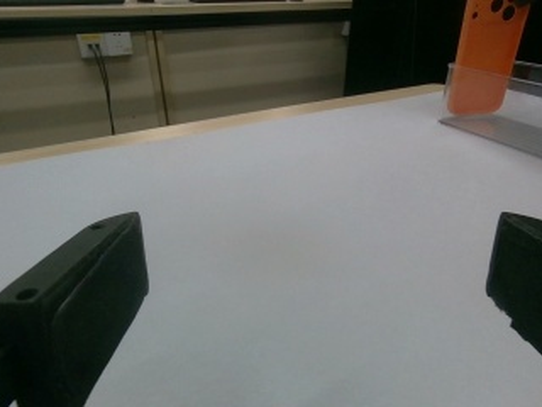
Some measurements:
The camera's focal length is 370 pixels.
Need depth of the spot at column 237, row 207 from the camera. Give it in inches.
11.9in.
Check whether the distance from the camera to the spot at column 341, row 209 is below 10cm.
No
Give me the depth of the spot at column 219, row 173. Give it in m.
I'd estimate 0.353m.
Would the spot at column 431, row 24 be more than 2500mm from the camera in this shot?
No
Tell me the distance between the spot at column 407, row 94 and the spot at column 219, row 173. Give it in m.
Around 0.453m.
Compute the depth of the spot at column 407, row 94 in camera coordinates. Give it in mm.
About 653mm.
